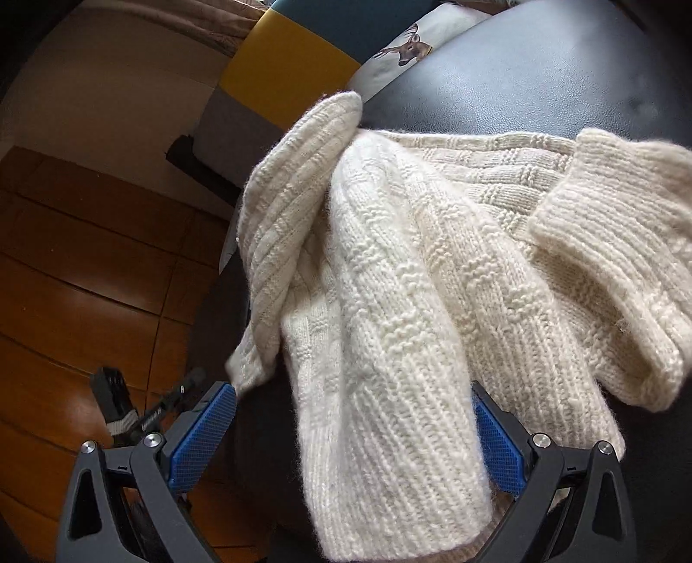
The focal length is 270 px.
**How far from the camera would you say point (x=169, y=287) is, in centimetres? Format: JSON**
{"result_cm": 119.1}

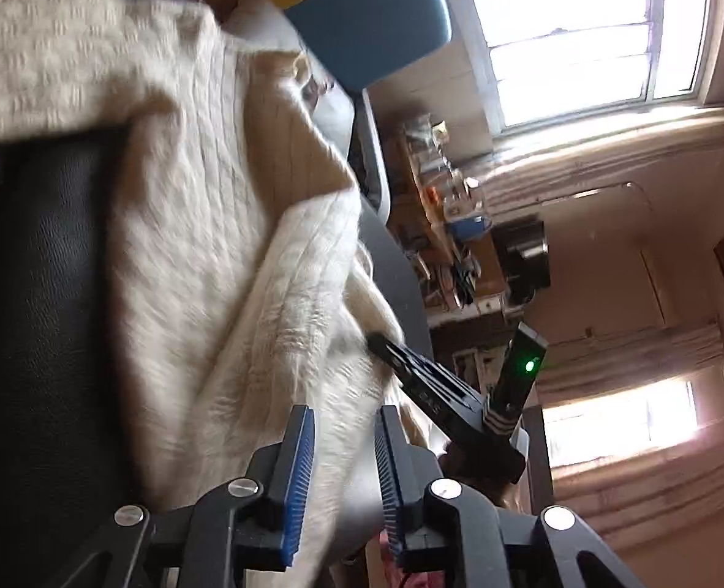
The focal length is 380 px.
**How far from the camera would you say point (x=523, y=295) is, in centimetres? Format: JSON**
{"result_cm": 252.8}

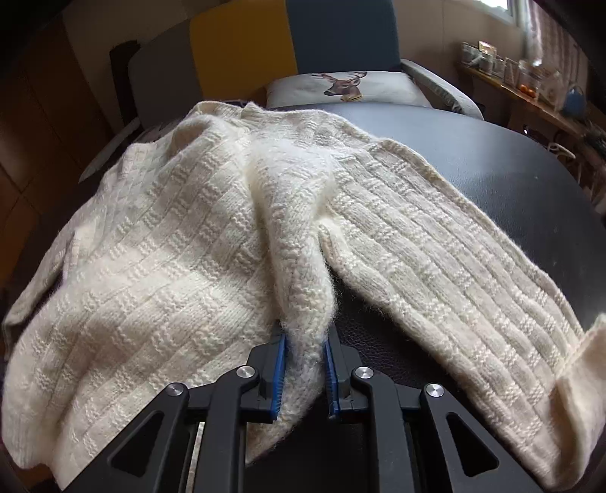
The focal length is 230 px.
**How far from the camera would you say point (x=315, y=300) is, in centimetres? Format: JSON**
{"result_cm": 11.0}

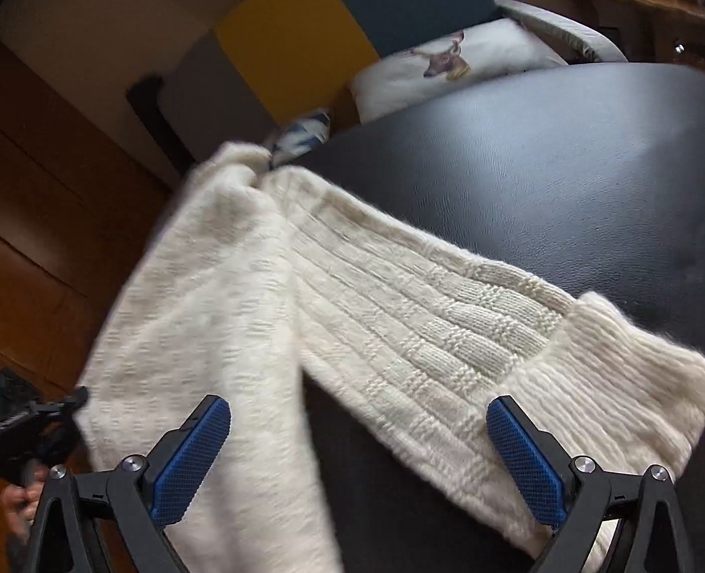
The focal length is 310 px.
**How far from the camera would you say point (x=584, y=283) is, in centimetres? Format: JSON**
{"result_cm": 16.4}

